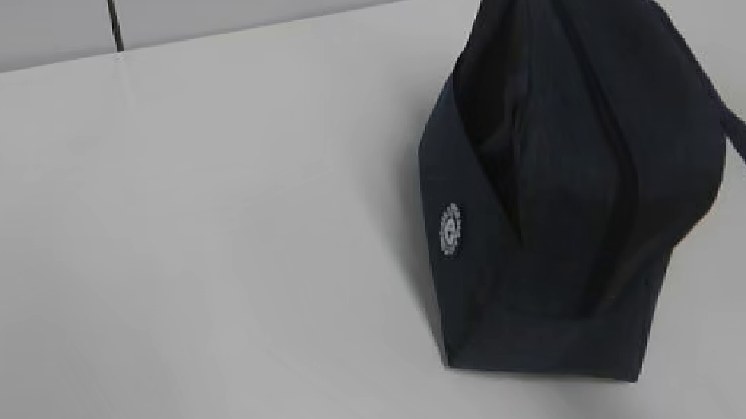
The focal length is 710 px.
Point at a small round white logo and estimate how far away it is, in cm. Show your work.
Pixel: (451, 228)
Endpoints: (451, 203), (451, 256)
Size in pixels = 256 - 203 = 53 px
Real size ≈ 3.1 cm
Depth = focal length * real size / size in pixels = 710 * 3.1 / 53 = 41.5 cm
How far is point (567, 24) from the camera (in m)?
0.38
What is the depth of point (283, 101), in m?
0.56
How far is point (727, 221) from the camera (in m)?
0.49
